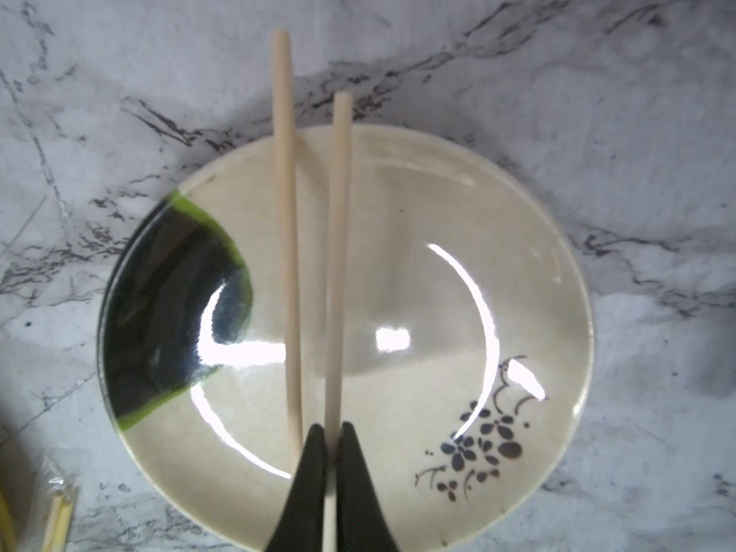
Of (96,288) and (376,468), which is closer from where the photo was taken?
(96,288)

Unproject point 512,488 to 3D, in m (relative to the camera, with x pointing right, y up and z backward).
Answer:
(0.052, -0.072, -0.122)

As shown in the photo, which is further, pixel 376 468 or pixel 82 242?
pixel 376 468

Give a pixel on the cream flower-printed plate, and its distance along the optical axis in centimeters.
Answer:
(428,190), 8.8 centimeters

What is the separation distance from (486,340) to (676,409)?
91 mm

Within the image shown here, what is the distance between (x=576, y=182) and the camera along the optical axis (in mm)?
103

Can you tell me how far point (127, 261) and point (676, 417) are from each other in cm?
20.6

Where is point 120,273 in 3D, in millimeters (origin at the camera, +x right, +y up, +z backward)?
(-68, 0, -77)

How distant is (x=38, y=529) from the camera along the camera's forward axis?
0.408ft

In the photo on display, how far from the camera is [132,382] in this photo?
9.3 centimetres

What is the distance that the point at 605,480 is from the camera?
0.151 meters

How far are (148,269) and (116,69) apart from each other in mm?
54

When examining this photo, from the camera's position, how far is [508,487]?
123 millimetres

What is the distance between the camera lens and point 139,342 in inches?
3.53

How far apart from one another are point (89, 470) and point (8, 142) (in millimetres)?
125

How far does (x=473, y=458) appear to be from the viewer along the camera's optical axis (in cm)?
12.7

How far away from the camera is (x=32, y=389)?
10.7 centimetres

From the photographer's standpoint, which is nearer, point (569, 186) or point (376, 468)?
point (569, 186)
